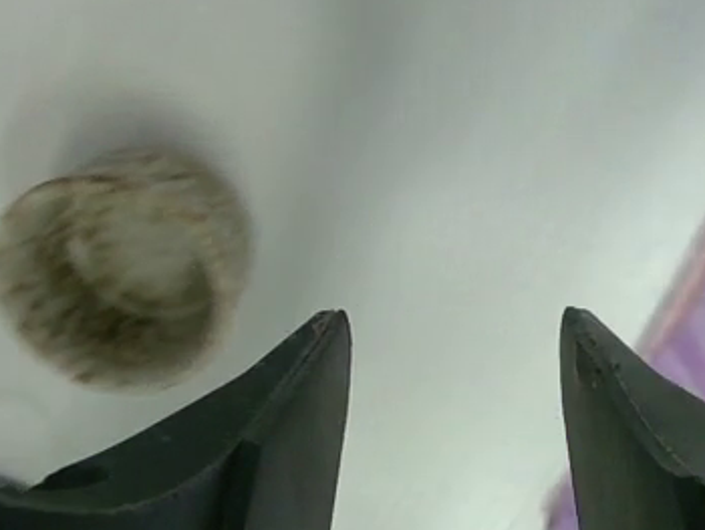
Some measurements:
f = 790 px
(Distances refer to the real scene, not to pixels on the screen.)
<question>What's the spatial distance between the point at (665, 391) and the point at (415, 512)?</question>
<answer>Approximately 9.0 inches</answer>
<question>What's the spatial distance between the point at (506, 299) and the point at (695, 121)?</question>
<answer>Approximately 3.3 inches</answer>
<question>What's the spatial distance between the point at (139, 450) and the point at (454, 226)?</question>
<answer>Approximately 7.1 inches</answer>
